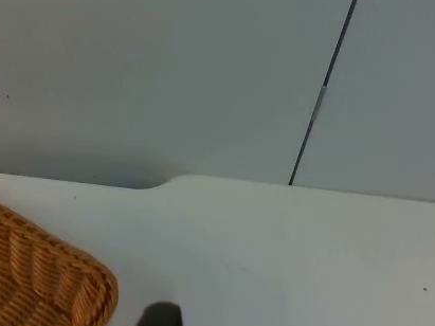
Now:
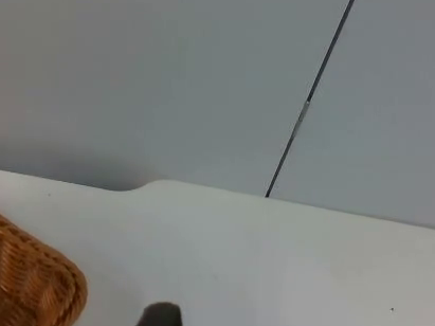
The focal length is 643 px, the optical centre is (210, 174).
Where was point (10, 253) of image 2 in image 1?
[41, 258]
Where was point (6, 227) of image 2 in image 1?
[36, 232]
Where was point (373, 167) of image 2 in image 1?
[395, 148]
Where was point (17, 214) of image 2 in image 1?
[44, 218]
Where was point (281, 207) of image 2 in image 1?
[304, 195]
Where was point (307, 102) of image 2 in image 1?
[323, 86]
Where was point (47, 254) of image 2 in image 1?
[76, 257]
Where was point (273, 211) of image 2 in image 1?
[297, 199]
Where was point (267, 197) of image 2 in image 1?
[290, 185]
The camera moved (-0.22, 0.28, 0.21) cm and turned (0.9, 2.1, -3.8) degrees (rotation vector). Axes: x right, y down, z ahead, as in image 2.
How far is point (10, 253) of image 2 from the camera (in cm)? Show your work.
In image 1: (41, 258)
Lens distortion: small
Without the rotation = (41, 258) rotated by (-0.9, -2.1, 3.8) degrees = (10, 257)
Shift in y = 257 - 253 = 4 px, too small to triangulate
Depth by eye ≈ 52.3 cm
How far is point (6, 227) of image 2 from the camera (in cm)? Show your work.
In image 1: (36, 232)
Lens distortion: small
Without the rotation = (36, 232) rotated by (-0.9, -2.1, 3.8) degrees = (6, 230)
Shift in y = 230 - 227 = 3 px, too small to triangulate
Depth by eye ≈ 52.0 cm
